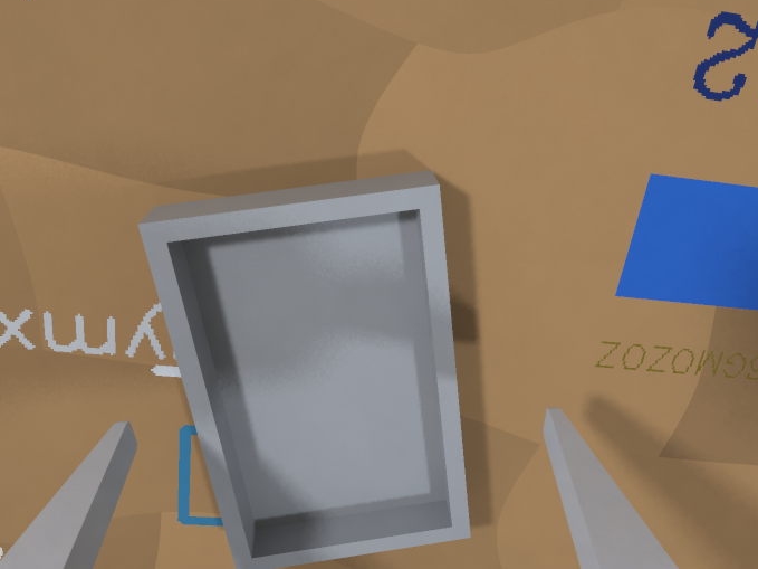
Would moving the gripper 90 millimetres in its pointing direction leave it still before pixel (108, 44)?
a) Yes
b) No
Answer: b
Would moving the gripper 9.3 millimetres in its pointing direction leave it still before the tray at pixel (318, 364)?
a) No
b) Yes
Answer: b
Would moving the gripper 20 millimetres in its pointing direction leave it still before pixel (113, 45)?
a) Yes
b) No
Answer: a
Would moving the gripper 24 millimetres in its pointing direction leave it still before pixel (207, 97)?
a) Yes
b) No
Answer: a
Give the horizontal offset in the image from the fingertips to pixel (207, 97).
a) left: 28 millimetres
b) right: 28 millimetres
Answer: a
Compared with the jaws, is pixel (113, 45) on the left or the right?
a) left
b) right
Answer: a
